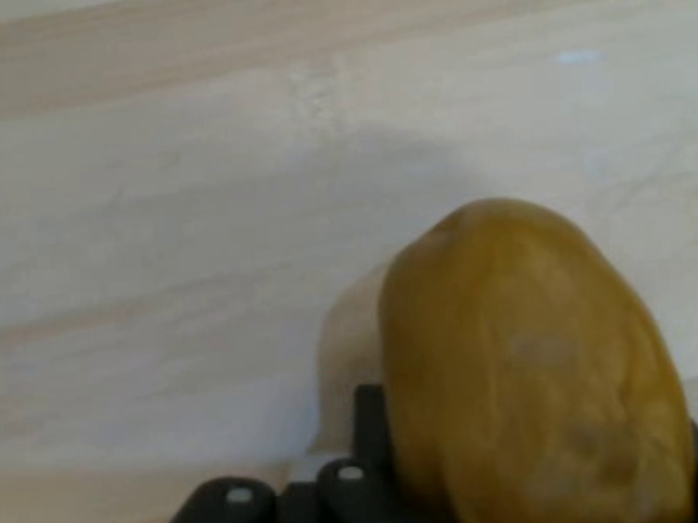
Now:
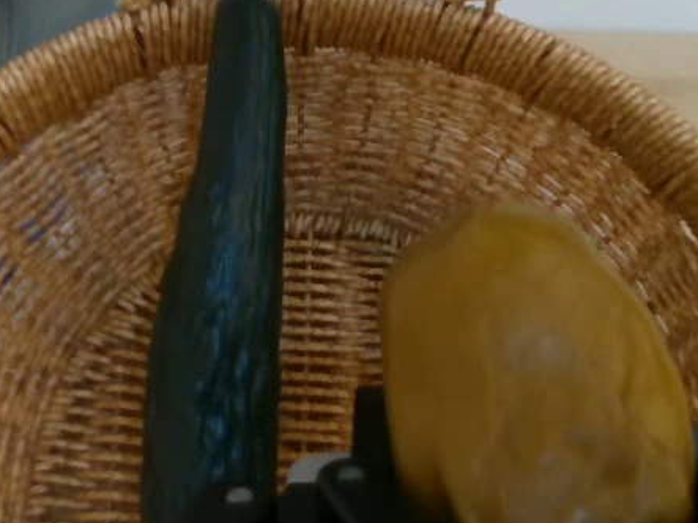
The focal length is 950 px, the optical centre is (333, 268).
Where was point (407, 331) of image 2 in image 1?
moved
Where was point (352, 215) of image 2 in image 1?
out of view
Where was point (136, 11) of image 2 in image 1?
out of view
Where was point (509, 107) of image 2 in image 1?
out of view
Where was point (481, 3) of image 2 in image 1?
out of view
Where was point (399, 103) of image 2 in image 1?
out of view
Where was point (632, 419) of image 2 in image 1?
moved
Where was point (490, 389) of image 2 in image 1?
moved
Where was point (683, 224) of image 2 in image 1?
out of view
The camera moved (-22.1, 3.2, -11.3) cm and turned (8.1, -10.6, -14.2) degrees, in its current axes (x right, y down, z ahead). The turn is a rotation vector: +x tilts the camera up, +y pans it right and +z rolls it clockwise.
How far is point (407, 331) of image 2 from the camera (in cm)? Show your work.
In image 1: it moved, so can't triangulate
Estimated depth ≈ 15.0 cm
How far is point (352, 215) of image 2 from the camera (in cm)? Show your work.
In image 1: out of view, so can't triangulate
Estimated depth ≈ 32.5 cm
